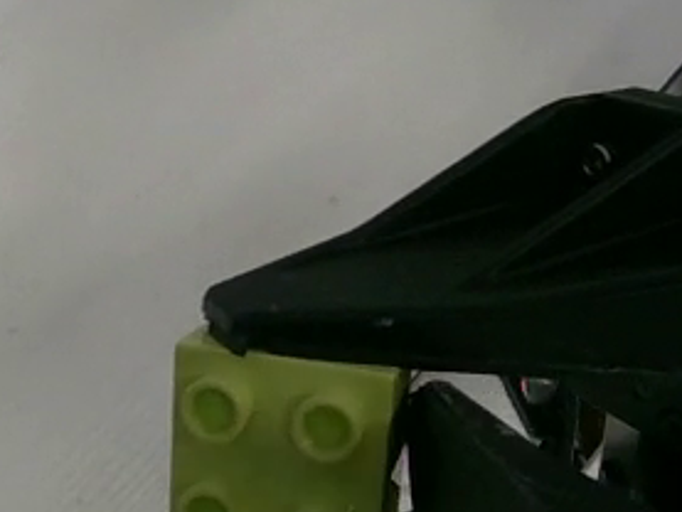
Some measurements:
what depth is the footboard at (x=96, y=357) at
Not in this picture.
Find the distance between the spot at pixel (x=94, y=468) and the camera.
325 millimetres.
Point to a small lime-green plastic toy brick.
(x=284, y=476)
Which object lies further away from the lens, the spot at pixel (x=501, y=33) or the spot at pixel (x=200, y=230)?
The spot at pixel (x=501, y=33).
